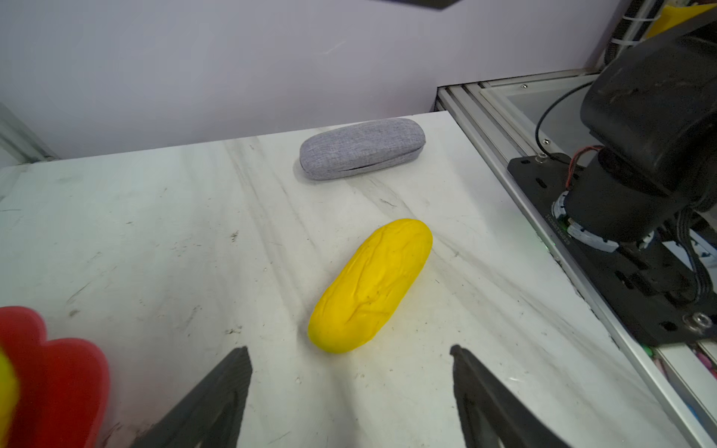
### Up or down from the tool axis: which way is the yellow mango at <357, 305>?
Down.

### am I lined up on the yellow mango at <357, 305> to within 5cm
Yes.

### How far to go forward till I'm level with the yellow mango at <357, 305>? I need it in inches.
2.5in.

